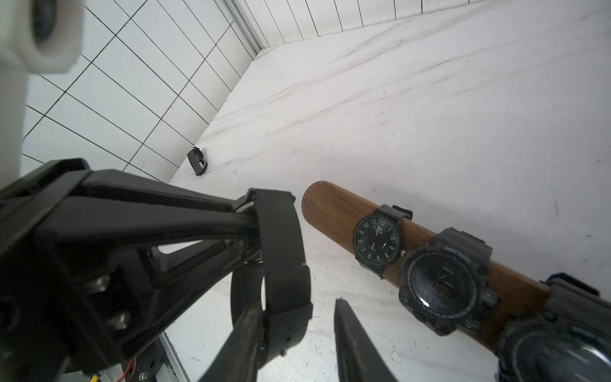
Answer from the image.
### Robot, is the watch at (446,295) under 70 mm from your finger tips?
Nope

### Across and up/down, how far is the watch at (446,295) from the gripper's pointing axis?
Right: 100 mm, then down: 36 mm

